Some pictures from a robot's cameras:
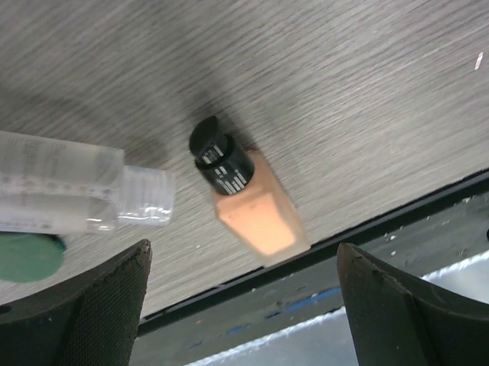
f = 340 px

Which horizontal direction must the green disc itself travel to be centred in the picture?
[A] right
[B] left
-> [A] right
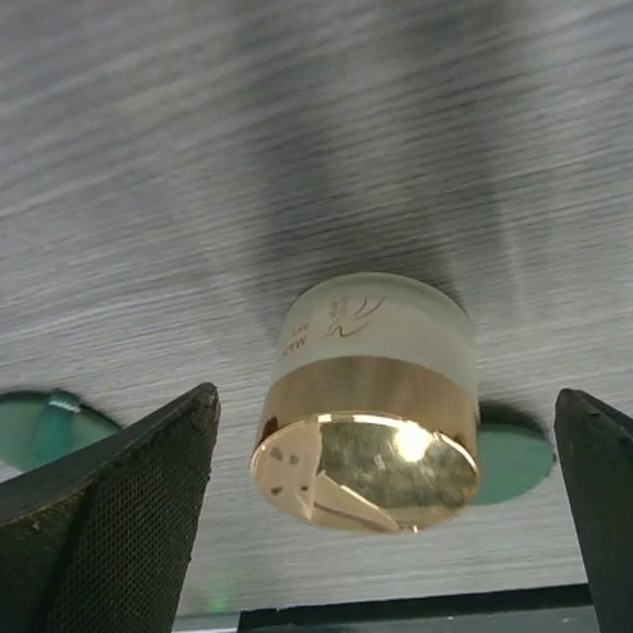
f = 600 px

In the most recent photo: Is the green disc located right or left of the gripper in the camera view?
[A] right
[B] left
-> [A] right
